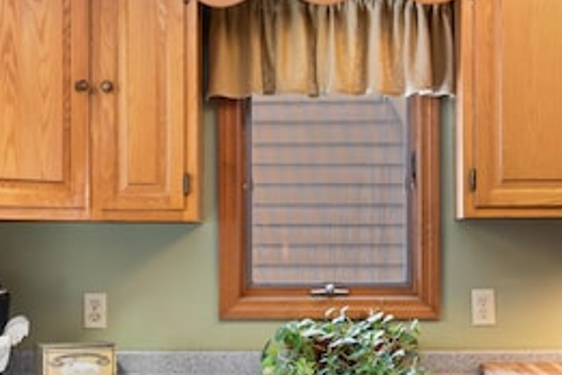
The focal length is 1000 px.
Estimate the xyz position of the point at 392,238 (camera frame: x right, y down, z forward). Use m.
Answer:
(0.37, 0.17, 3.25)

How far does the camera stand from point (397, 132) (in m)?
3.26

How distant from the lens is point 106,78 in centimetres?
298

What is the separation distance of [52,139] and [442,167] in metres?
1.22

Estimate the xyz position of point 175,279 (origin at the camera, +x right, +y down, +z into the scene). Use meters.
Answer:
(-0.34, 0.30, 3.26)

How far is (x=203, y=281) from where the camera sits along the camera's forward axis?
3.26 metres

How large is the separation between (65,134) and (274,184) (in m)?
0.70

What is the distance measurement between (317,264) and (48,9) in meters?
1.13

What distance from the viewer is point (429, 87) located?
3.15 meters

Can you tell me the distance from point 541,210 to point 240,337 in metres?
1.05

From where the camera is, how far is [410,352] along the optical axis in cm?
296

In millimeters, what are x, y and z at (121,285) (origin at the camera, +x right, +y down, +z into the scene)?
(-518, 321, 3270)

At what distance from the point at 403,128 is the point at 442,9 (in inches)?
15.4

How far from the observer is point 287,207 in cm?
327

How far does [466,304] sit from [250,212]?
76cm

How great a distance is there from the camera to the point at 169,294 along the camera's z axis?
3.26m

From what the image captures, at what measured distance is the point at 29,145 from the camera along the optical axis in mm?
2876

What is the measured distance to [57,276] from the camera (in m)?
3.27
